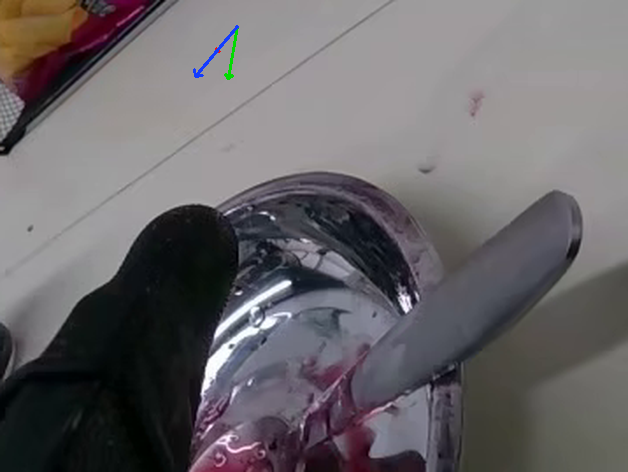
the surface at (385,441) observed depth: 13.3 cm
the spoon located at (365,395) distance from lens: 12.3 cm
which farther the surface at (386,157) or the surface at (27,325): the surface at (27,325)
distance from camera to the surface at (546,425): 11.4 cm
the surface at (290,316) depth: 17.9 cm
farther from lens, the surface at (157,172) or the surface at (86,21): the surface at (86,21)
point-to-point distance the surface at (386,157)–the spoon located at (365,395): 8.4 cm
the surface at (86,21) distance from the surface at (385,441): 40.5 cm
